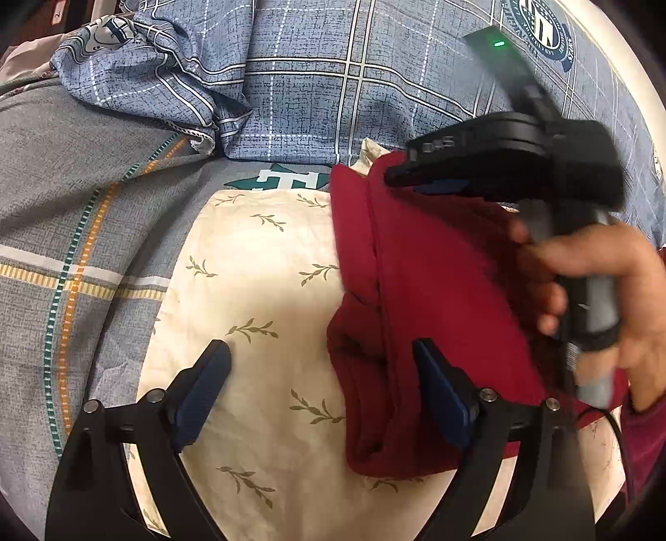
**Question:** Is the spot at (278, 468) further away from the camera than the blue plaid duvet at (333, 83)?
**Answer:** No

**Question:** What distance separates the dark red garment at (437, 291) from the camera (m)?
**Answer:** 0.122

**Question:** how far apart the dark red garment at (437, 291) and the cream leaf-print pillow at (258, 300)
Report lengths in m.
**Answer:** 0.093

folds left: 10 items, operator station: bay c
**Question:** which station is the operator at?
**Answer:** bay c

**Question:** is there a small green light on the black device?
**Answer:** yes, there's a little green light near its top.

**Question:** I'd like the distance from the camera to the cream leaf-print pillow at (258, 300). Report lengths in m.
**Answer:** 0.132

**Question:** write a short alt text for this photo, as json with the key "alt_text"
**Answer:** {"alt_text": "a gripper reaching toward folded red fabric among patterned cloth"}

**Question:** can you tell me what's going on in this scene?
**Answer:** a dark red piece of fabric lies on cream cloth with a leafy print, with blue plaid and grey fabric around it. a hand on the right holds a black and grey device, and two black gripper jaws with dark blue pads reach in from the bottom.

